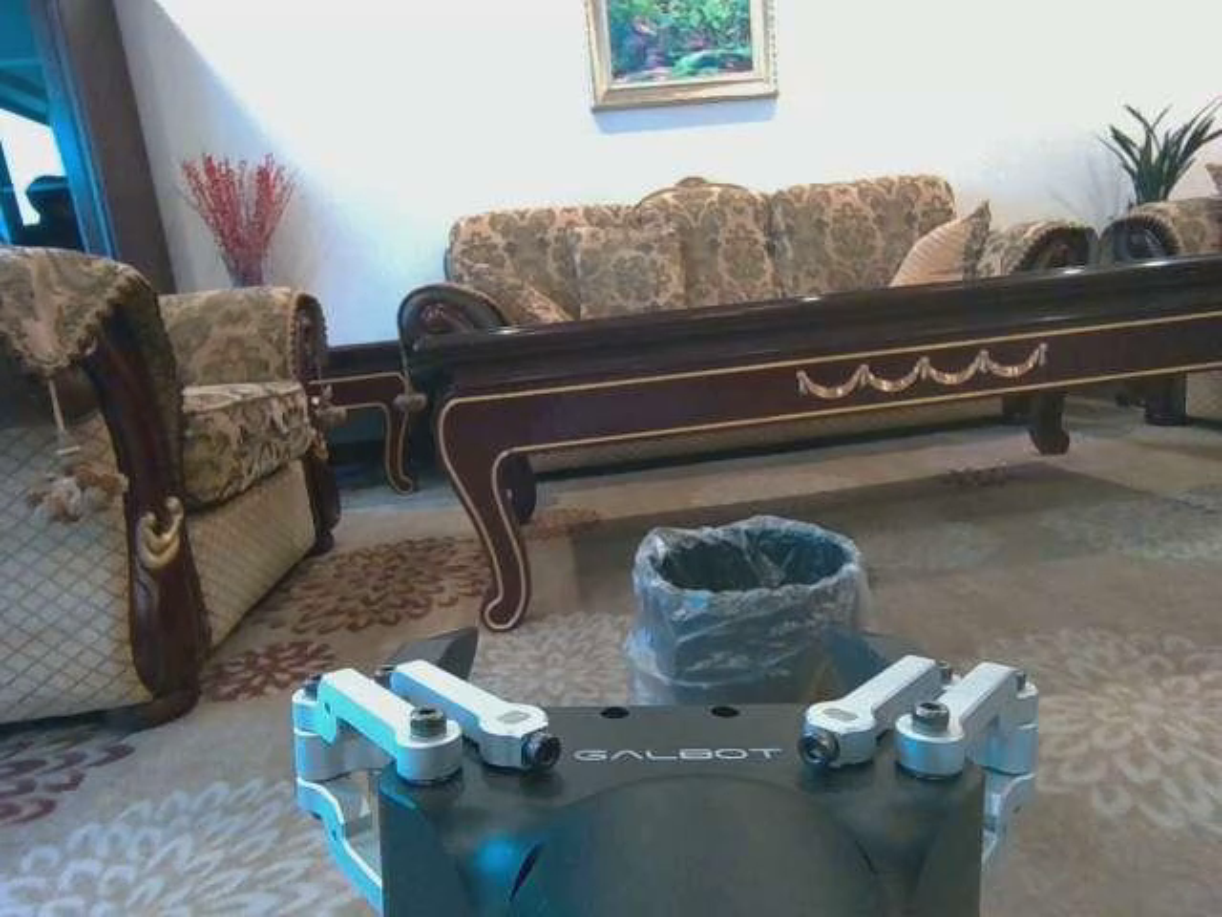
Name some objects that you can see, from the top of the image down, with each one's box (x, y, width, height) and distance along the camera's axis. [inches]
- gold framed painting: [584, 0, 193, 111]; 122.1 in
- green potted plant: [1102, 99, 120, 107]; 123.8 in
- red dried flower bouquet: [181, 155, 113, 130]; 115.9 in
- floral upholstered armchair: [1100, 164, 122, 260]; 85.6 in
- floral upholstered sofa: [399, 176, 695, 290]; 116.8 in
- patterned throw pillow: [890, 201, 101, 86]; 105.7 in
- patterned throw pillow: [569, 225, 118, 94]; 109.8 in
- floral upholstered armchair: [0, 246, 338, 478]; 43.5 in
- dark wooden coffee table: [411, 258, 811, 372]; 48.7 in
- patterned throw pillow: [464, 266, 109, 59]; 97.4 in
- dark wooden side table: [309, 344, 117, 149]; 96.1 in
- trash bin with plastic liner: [624, 516, 245, 189]; 26.2 in

